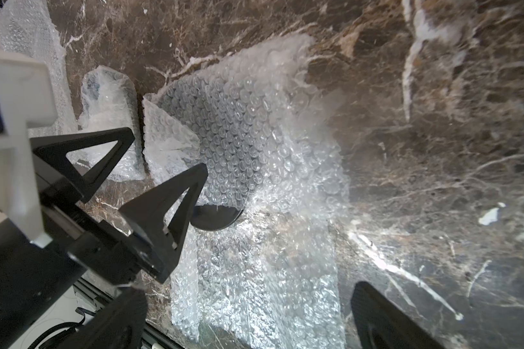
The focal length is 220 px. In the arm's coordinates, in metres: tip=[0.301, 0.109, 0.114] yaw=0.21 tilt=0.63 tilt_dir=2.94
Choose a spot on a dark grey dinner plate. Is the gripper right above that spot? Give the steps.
Dark grey dinner plate: at (225, 141)
Where the gripper would land: (321, 212)
Gap right in the picture ≈ -0.092 m
Gap up in the picture ≈ 0.050 m
Picture right, in the arm's axes = (cos(yaw), sin(yaw)) = (cos(0.21), sin(0.21)) = (0.978, 0.208)
Picture up, in the arm's axes = (-sin(yaw), cos(yaw)) = (-0.208, 0.978)
Move = gap right × picture right + gap up × picture up = -0.092 × (0.978, 0.208) + 0.050 × (-0.208, 0.978) = (-0.100, 0.030) m
Goal = tip + move = (0.301, 0.109) + (-0.100, 0.030) = (0.201, 0.139) m
Length of the move = √((-0.100)² + 0.030²) = 0.104 m
Lined up (within 0.02 m)? 0.104 ≥ 0.02, so no
